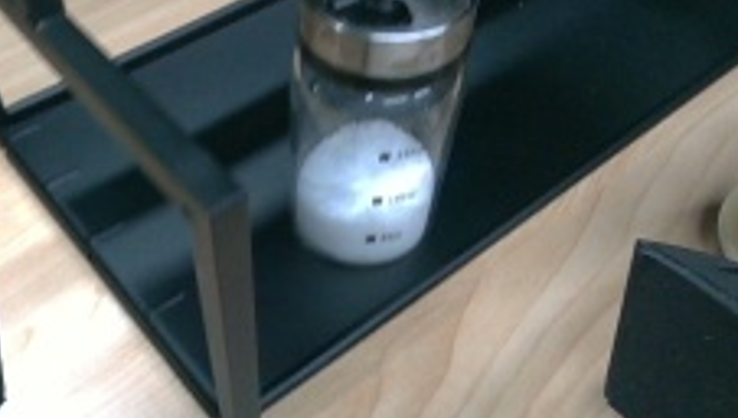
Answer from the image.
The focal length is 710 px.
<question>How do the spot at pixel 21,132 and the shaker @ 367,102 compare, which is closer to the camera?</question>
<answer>the shaker @ 367,102</answer>
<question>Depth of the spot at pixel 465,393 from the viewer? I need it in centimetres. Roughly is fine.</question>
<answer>about 25 centimeters</answer>
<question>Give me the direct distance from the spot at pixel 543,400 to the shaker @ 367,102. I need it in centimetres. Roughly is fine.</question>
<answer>about 12 centimeters</answer>
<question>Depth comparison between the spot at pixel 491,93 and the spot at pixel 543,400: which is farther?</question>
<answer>the spot at pixel 491,93</answer>
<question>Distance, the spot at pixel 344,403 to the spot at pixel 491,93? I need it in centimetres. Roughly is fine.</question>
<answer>about 17 centimeters</answer>
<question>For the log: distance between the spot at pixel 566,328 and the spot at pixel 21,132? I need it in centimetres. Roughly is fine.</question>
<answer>about 24 centimeters</answer>
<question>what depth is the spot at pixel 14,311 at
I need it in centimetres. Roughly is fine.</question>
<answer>about 25 centimeters</answer>
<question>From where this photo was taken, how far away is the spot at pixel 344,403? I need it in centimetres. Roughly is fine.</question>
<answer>about 24 centimeters</answer>
